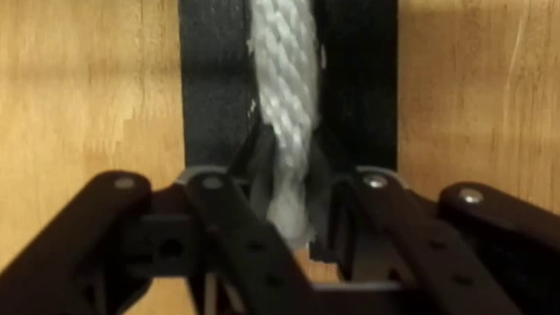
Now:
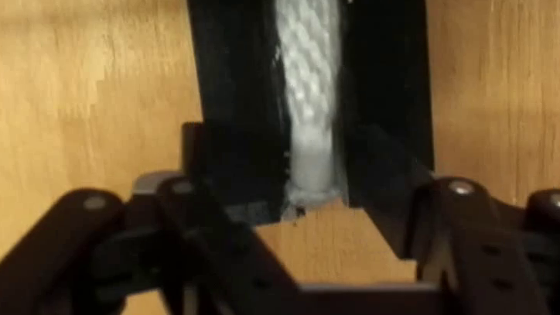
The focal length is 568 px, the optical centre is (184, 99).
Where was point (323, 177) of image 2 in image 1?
moved
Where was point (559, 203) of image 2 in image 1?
on the gripper
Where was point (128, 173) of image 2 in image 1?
hidden
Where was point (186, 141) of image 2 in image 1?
moved
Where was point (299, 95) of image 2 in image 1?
moved
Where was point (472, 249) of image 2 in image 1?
on the gripper
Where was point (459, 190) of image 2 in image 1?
on the gripper
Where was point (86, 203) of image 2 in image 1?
on the gripper
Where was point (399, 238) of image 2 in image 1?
on the gripper
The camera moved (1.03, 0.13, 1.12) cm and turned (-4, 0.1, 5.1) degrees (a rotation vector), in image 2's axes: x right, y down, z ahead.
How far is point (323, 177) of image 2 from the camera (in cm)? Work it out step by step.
Same point in image 1: it moved, so can't triangulate
Estimated depth ≈ 17.1 cm
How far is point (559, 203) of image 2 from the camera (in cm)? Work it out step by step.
Same point in image 1: it moves with the camera, so can't triangulate
Estimated depth ≈ 11.7 cm
